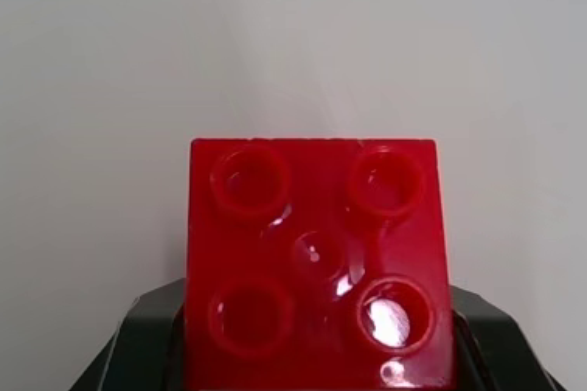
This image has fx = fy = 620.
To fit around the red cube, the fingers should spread 3.2 centimetres.
